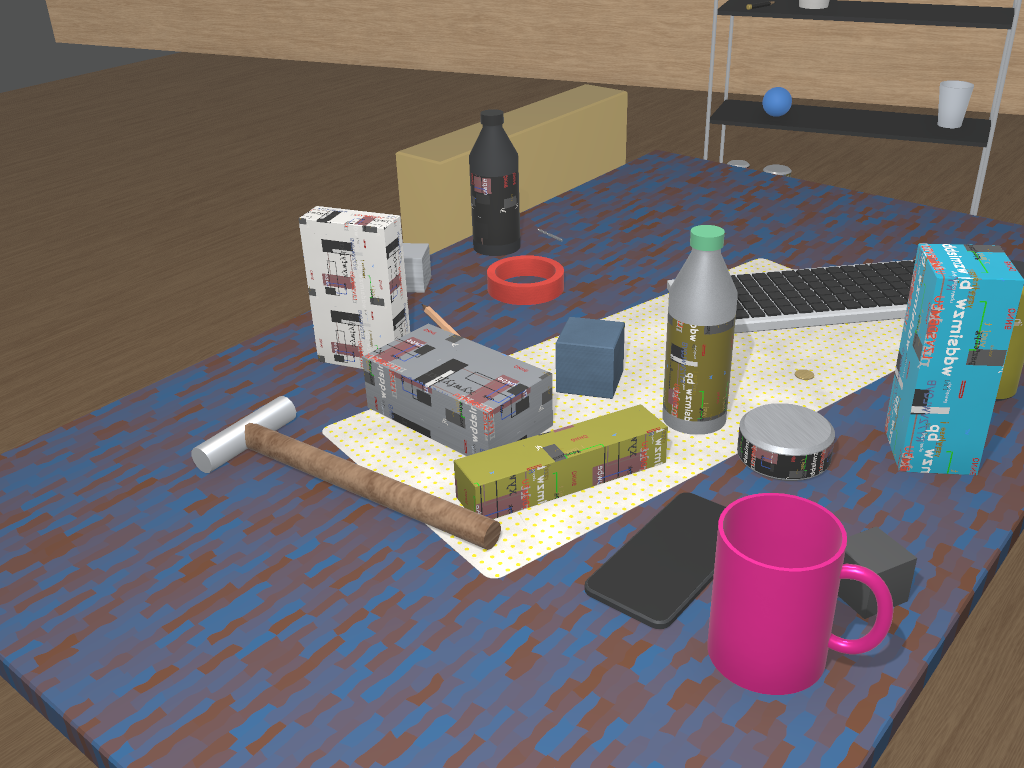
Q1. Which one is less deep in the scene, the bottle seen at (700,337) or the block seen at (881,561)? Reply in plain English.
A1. The block, it seems.

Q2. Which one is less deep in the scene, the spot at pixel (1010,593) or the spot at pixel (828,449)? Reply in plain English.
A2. The spot at pixel (828,449), it seems.

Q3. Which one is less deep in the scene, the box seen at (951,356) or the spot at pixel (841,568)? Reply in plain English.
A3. The spot at pixel (841,568), it seems.

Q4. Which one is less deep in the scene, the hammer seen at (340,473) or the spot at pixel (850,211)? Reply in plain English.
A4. The hammer seen at (340,473), it seems.

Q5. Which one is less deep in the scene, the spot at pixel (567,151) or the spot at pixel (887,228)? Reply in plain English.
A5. The spot at pixel (887,228), it seems.

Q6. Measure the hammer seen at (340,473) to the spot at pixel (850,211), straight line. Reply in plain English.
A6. About 922 millimeters apart.

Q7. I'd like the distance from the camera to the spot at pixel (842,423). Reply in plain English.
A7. The camera is 1006 millimeters from the spot at pixel (842,423).

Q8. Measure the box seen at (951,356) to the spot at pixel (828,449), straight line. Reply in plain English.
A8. About 130 millimeters apart.

